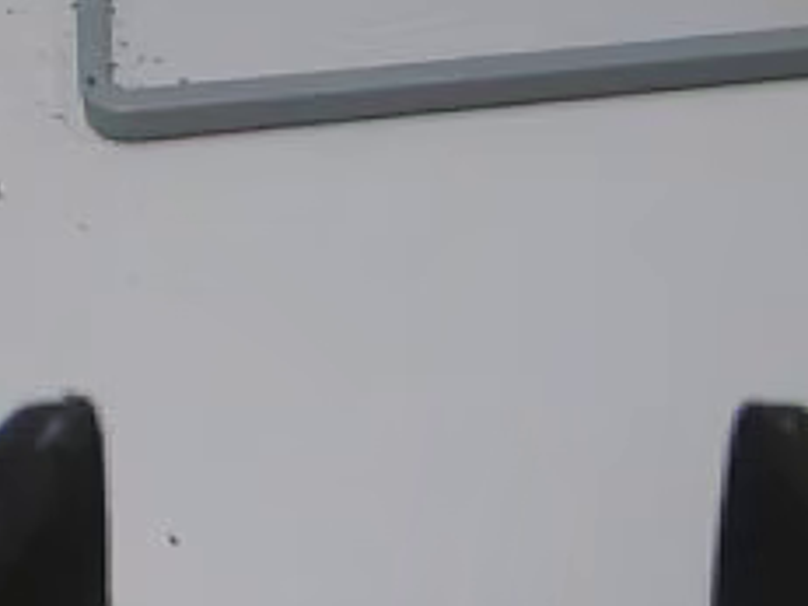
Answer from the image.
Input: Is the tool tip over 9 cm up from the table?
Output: Yep
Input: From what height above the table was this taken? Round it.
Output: The camera is at 33 cm.
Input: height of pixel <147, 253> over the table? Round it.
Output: Its height is 0 cm.
